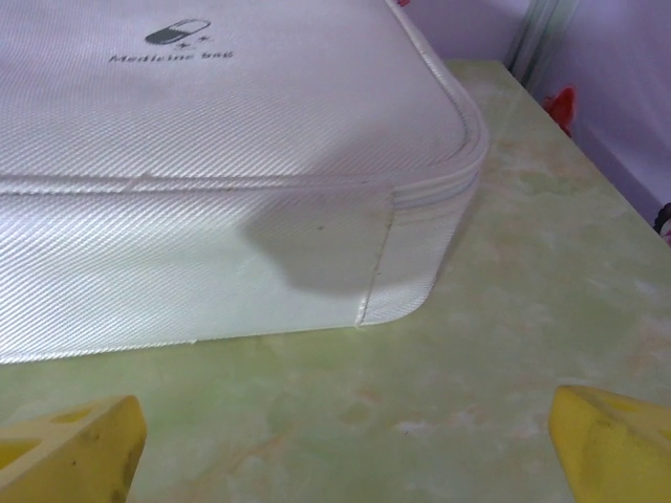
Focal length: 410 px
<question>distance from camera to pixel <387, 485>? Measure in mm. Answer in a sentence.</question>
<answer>In camera coordinates, pixel <387, 485> has a depth of 158 mm.</answer>
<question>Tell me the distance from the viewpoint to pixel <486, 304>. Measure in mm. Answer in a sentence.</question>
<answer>The camera's distance to pixel <486, 304> comes out to 224 mm.</answer>
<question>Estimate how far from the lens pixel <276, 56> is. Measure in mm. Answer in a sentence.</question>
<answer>The distance between the lens and pixel <276, 56> is 187 mm.</answer>
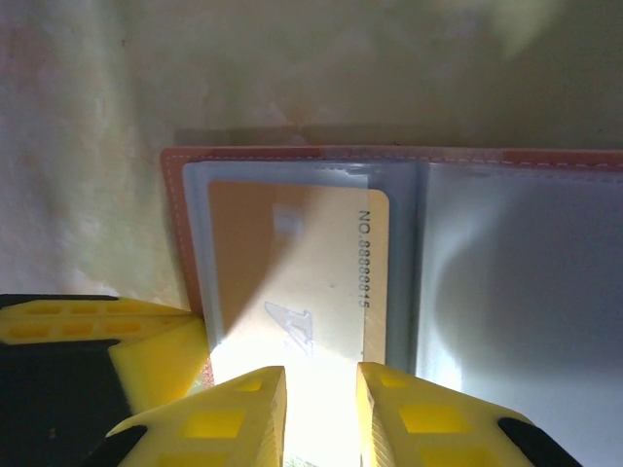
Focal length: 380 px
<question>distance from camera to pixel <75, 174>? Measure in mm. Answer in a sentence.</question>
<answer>In camera coordinates, pixel <75, 174> has a depth of 163 mm.</answer>
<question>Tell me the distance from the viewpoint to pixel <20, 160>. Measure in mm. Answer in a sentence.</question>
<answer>The camera's distance to pixel <20, 160> comes out to 182 mm.</answer>
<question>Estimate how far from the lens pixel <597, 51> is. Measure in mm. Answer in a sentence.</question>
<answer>The distance between the lens and pixel <597, 51> is 70 mm.</answer>
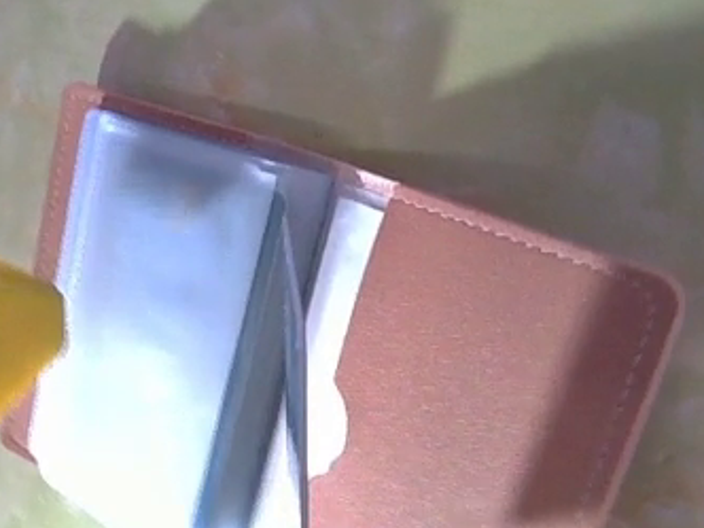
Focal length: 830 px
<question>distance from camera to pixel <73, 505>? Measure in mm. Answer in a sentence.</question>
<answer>In camera coordinates, pixel <73, 505> has a depth of 225 mm.</answer>
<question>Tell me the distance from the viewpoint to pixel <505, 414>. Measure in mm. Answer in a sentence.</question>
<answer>The camera's distance to pixel <505, 414> comes out to 157 mm.</answer>
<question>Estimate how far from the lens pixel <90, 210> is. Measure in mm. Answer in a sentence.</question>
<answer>The distance between the lens and pixel <90, 210> is 198 mm.</answer>
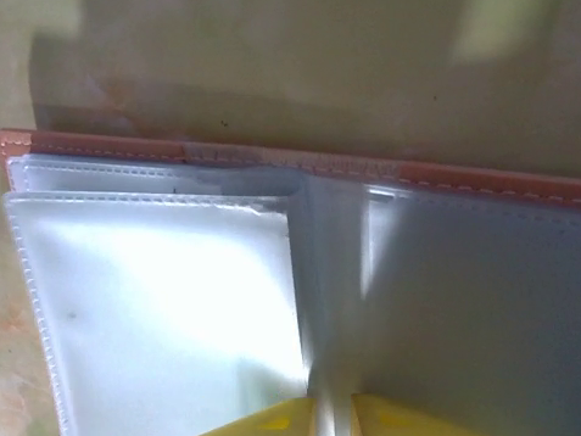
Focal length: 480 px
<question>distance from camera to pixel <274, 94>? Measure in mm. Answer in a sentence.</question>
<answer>In camera coordinates, pixel <274, 94> has a depth of 85 mm.</answer>
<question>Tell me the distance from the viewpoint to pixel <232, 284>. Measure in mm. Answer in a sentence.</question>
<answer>The camera's distance to pixel <232, 284> comes out to 90 mm.</answer>
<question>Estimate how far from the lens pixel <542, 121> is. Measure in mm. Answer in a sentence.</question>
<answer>The distance between the lens and pixel <542, 121> is 63 mm.</answer>
